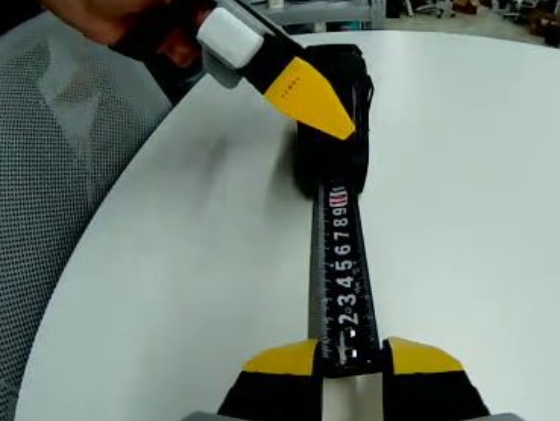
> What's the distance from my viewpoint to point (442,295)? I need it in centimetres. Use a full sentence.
From where the picture was taken, point (442,295) is about 14.6 cm away.
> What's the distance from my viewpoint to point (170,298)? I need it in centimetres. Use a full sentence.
From where the picture was taken, point (170,298) is about 17.7 cm away.
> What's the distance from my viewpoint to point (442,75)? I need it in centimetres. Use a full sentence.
From where the picture was taken, point (442,75) is about 33.2 cm away.
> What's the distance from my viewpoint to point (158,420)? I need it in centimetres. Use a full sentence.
From where the picture was taken, point (158,420) is about 12.7 cm away.
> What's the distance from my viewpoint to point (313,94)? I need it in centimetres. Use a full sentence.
From where the picture was taken, point (313,94) is about 16.5 cm away.
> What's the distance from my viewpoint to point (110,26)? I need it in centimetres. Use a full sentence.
From where the picture was taken, point (110,26) is about 17.8 cm away.
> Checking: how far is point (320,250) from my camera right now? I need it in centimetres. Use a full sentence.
The camera sees point (320,250) at a depth of 15.5 cm.
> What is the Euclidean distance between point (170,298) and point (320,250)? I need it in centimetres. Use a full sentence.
Point (170,298) and point (320,250) sit about 9.4 cm from each other.
